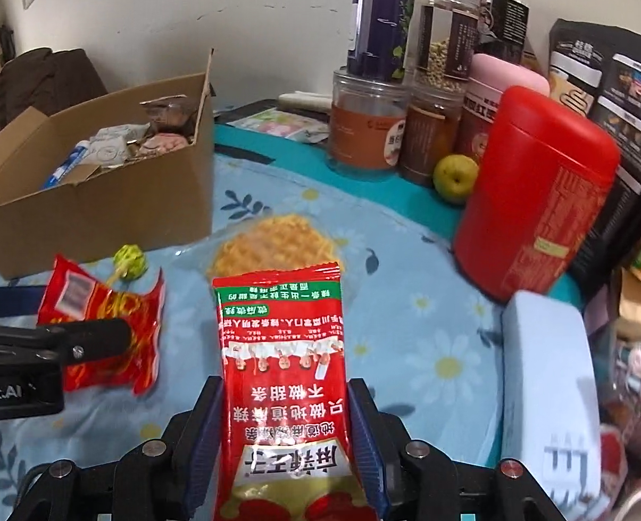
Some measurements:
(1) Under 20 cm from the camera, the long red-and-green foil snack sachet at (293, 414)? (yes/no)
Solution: Yes.
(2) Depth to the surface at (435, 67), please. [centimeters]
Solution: Somewhere near 26.9 cm.
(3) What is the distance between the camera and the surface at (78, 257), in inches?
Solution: 8.9 in.
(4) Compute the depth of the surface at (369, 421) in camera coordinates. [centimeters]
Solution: Maybe 8.7 cm.
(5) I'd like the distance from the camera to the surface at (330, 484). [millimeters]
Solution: Around 88 mm.
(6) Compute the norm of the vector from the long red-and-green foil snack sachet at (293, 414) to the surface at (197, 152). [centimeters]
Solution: They're about 18.2 cm apart.
